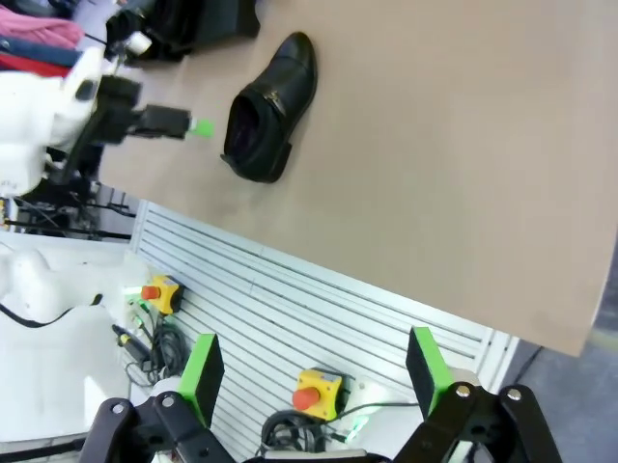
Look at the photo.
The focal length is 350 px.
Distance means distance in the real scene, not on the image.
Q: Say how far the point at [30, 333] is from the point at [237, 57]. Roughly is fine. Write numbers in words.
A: One thousand nine hundred twenty-one millimetres
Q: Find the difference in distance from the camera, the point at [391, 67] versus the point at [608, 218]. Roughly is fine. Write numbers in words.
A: One hundred sixty-three millimetres
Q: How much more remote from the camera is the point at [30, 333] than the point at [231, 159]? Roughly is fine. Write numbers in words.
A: Nine hundred ninety-four millimetres
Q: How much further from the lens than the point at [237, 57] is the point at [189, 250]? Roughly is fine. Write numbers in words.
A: Two hundred twenty-one millimetres
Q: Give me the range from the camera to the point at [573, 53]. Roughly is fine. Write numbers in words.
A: Three hundred thirty-two millimetres
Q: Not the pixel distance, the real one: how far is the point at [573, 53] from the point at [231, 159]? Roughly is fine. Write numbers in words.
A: Five hundred thirty millimetres
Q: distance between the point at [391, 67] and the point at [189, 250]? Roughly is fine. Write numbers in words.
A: Six hundred fifty-one millimetres
